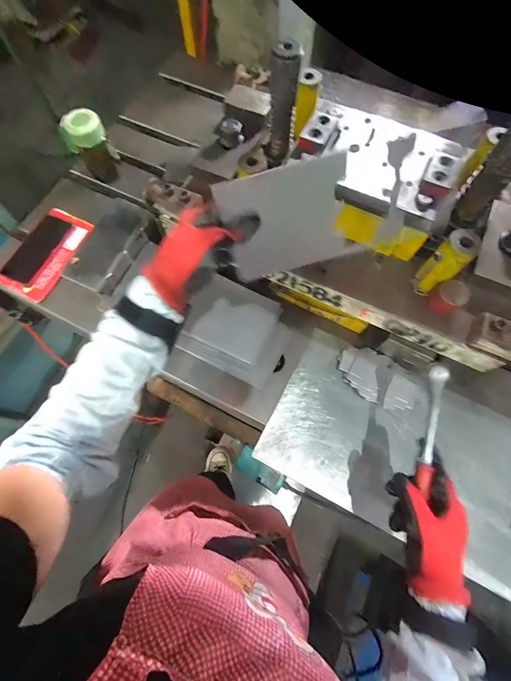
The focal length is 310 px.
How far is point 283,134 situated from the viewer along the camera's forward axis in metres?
0.48

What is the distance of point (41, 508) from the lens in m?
0.23

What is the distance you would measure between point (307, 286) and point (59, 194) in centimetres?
60.6

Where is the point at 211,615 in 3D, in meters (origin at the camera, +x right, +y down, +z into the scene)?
(-0.029, 0.181, 0.205)

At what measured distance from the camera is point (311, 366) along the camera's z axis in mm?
570

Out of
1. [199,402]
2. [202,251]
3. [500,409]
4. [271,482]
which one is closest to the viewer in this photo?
[202,251]

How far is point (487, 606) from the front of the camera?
134.2 cm

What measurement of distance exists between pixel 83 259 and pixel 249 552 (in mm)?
487

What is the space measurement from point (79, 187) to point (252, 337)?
0.55 meters

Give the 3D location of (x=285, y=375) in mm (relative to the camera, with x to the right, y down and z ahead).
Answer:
(55, 64, 566)

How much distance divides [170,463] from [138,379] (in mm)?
1066

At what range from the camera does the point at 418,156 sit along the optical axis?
45.1 centimetres

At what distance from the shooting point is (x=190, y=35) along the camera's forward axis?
948 mm

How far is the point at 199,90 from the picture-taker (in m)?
0.81

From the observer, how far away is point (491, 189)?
1.355 ft

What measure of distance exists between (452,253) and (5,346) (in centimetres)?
131.4

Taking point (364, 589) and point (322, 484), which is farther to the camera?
point (364, 589)

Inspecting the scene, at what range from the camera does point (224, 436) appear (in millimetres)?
1301

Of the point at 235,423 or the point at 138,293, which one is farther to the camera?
the point at 235,423

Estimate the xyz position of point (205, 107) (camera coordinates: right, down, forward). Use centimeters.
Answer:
(-13.2, -62.0, 83.0)

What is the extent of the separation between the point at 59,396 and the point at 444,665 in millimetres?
450

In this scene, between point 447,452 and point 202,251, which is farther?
point 447,452

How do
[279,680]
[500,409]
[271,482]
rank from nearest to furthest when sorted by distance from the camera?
[279,680] → [500,409] → [271,482]
